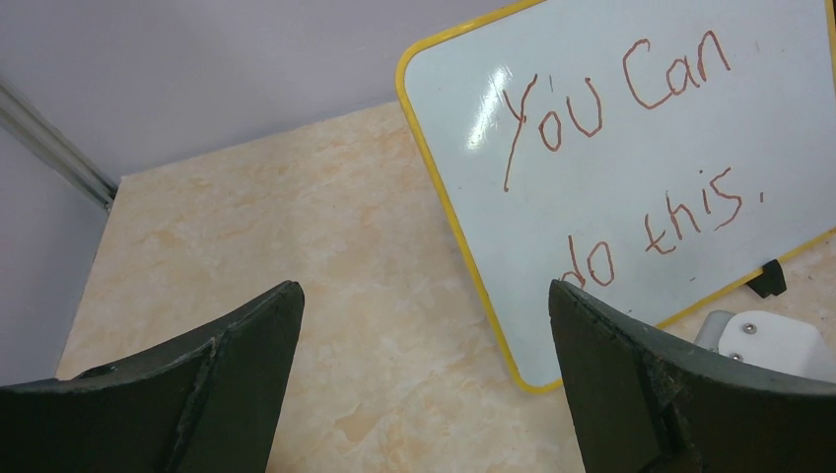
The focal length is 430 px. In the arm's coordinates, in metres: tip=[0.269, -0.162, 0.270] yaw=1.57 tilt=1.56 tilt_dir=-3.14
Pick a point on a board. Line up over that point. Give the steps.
Board: pixel (622, 122)
Spot straight below the gripper: (476, 459)
Error right in the image ≈ 0.133 m
Error up in the image ≈ 0.184 m
Image right, in the arm's axes = (cos(yaw), sin(yaw)) = (cos(1.57), sin(1.57)) = (0.001, 1.000)
Image up, in the arm's axes = (-sin(yaw), cos(yaw)) = (-1.000, 0.001)
Move = error right * image right + error up * image up = 0.133 * (0.001, 1.000) + 0.184 * (-1.000, 0.001) = (-0.184, 0.133) m
Goal = tip + move = (0.269, -0.162) + (-0.184, 0.133) = (0.085, -0.029) m
Distance to move = sqrt((-0.184)^2 + 0.133^2) = 0.227 m
Lined up before moving (within 0.02 m)? 0.227 >= 0.02, so no
